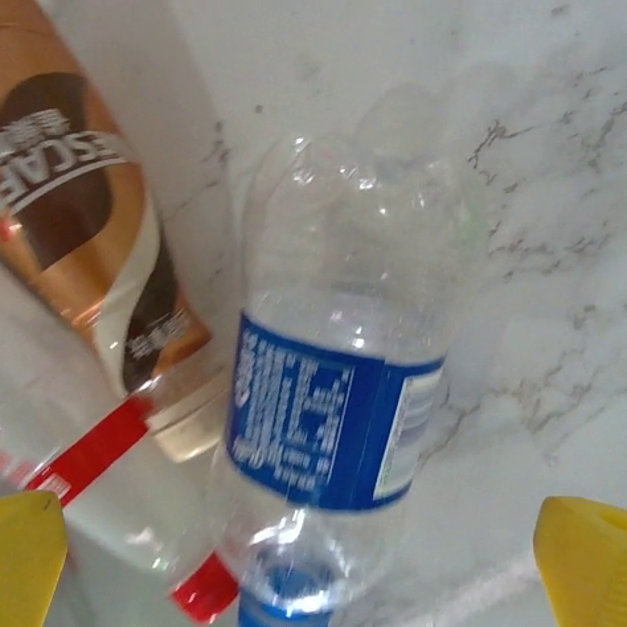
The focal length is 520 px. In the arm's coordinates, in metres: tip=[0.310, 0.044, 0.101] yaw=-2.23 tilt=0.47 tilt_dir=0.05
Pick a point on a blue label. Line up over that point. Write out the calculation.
Blue label: pixel (328, 423)
Spot straight below the gripper: (342, 464)
Offset right in the image ≈ -0.002 m
Offset up in the image ≈ 0.010 m
Image right, in the arm's axes = (cos(yaw), sin(yaw)) = (cos(-2.23), sin(-2.23)) = (-0.612, -0.790)
Image up, in the arm's axes = (-sin(yaw), cos(yaw)) = (0.790, -0.612)
Move = offset right · image right + offset up · image up = -0.002 · (-0.612, -0.790) + 0.010 · (0.790, -0.612) = (0.009, -0.005) m
New position = tip + move = (0.310, 0.044) + (0.009, -0.005) = (0.319, 0.039) m
Length of the move = √(0.009² + (-0.005)²) = 0.010 m
Lined up before the move (within 0.02 m)? 0.010 < 0.02, so yes
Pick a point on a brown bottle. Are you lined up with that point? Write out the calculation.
Brown bottle: pixel (16, 132)
Spot straight below the gripper: (342, 464)
Offset right in the image ≈ -0.094 m
Offset up in the image ≈ 0.084 m
Image right, in the arm's axes = (cos(yaw), sin(yaw)) = (cos(-2.23), sin(-2.23)) = (-0.612, -0.790)
Image up, in the arm's axes = (-sin(yaw), cos(yaw)) = (0.790, -0.612)
Move = offset right · image right + offset up · image up = -0.094 · (-0.612, -0.790) + 0.084 · (0.790, -0.612) = (0.124, 0.023) m
New position = tip + move = (0.310, 0.044) + (0.124, 0.023) = (0.434, 0.067) m
Length of the move = √(0.124² + 0.023²) = 0.126 m
Lined up (within 0.02 m)? 0.126 ≥ 0.02, so no
